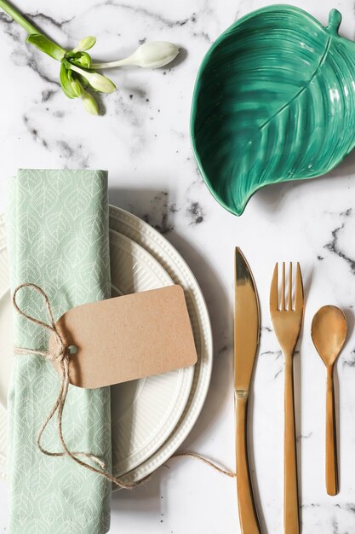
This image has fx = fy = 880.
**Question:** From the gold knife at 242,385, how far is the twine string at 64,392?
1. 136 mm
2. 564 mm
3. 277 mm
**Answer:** 1.

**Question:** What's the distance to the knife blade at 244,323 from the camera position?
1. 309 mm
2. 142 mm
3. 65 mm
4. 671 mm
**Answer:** 4.

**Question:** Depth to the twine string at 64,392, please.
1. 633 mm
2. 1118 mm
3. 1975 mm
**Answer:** 1.

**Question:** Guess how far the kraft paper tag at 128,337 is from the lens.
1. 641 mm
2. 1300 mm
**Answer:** 1.

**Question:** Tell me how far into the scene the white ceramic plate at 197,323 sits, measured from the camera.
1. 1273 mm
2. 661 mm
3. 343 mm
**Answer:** 2.

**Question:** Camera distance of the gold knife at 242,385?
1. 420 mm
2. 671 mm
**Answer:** 2.

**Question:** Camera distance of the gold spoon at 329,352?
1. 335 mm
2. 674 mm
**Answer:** 2.

